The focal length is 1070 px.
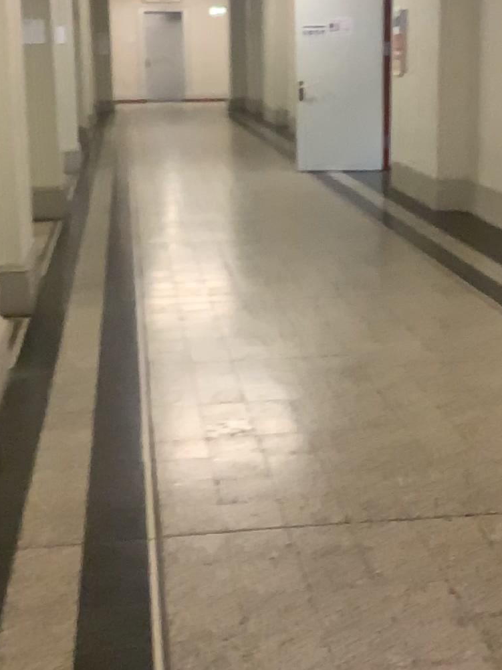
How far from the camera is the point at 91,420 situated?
440cm

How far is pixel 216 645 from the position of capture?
2.84m

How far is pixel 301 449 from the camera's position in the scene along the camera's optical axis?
406cm

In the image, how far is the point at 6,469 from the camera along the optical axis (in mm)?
3960

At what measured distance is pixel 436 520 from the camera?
3.49 metres

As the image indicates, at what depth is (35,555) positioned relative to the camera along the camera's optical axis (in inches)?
131

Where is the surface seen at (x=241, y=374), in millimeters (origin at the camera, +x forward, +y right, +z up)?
(4850, -42, -174)

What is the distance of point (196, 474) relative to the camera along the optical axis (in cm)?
386

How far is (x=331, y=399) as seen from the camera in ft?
15.0

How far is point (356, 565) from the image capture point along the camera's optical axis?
3.23m
